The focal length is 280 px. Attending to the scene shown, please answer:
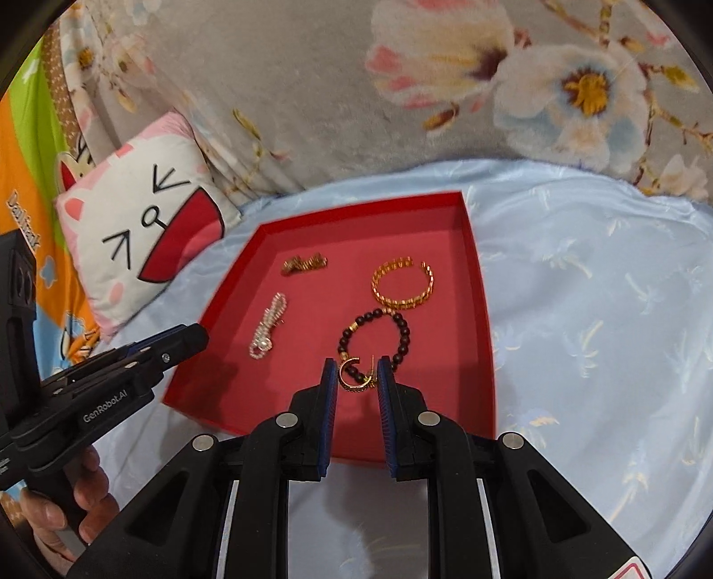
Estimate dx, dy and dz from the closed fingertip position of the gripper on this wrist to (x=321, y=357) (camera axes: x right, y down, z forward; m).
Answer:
(-0.032, 0.012, 0.097)

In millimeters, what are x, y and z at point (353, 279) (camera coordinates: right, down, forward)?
(-5, -21, 278)

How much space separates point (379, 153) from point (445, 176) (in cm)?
10.6

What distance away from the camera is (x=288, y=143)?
37.1cm

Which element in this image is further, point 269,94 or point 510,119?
point 269,94

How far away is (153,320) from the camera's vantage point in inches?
13.98

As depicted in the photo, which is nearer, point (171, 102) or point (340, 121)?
point (340, 121)

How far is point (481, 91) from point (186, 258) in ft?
1.642

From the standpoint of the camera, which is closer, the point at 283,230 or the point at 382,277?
the point at 382,277

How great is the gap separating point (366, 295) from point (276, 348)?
0.098 metres

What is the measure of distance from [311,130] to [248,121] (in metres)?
0.112

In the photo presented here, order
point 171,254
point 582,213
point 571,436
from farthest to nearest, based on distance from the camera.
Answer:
1. point 171,254
2. point 582,213
3. point 571,436

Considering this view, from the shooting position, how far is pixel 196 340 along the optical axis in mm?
153

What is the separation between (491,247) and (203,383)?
308mm

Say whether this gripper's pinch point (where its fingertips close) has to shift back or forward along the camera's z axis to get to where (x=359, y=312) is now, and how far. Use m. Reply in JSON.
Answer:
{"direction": "forward", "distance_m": 0.118}

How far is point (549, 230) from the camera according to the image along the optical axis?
0.221m

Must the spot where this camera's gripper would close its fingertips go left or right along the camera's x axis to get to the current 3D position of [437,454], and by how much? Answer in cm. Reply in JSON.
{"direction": "right", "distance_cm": 2.0}

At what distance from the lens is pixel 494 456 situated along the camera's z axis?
0.062m

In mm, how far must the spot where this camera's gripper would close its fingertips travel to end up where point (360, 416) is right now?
72

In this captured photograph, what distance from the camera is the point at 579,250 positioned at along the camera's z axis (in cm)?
19.7

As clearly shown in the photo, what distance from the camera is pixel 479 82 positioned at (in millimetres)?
216

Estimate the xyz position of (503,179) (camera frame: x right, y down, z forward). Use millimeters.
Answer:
(177, -146, 279)

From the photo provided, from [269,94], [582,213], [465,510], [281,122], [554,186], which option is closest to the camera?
[465,510]

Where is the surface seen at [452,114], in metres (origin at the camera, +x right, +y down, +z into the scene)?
(0.115, -0.227, 0.268)

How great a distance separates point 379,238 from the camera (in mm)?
307

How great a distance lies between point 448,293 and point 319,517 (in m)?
0.204

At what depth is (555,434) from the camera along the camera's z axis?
0.427 ft
